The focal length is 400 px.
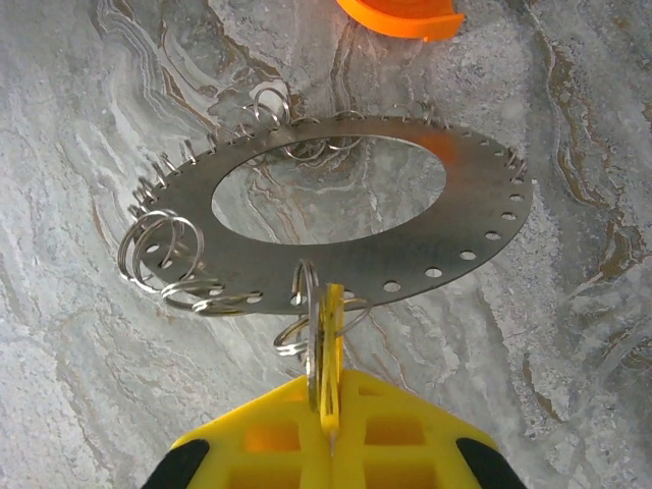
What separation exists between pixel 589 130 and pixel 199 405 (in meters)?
0.25

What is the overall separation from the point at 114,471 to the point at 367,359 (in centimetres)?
14.3

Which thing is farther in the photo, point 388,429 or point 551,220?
point 551,220

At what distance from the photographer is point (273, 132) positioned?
0.21m

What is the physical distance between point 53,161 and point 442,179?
0.673ft

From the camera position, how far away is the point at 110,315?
0.21 metres

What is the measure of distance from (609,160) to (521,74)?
64 mm

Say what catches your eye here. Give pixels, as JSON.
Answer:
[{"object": "keyring", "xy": [479, 218]}]

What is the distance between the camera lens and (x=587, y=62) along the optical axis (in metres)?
0.21

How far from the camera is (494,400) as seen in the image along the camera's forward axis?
203 mm

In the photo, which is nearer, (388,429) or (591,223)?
(388,429)

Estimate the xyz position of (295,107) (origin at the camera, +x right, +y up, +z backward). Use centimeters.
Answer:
(-1.6, 7.2, -20.8)

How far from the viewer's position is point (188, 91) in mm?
209

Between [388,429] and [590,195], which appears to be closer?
[388,429]

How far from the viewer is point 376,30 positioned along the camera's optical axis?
7.95 inches

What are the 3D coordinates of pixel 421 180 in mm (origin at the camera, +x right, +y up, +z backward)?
(49, 33, -207)

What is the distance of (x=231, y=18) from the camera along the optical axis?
0.21 m

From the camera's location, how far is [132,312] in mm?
206
